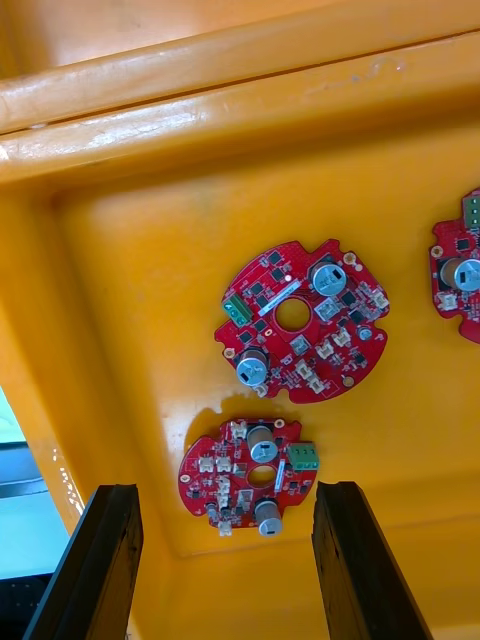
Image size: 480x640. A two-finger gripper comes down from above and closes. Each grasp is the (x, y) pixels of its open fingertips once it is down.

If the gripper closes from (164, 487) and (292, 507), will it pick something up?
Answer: Yes

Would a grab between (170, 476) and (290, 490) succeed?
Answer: Yes

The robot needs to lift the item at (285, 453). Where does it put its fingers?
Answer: [[164, 473], [296, 496]]

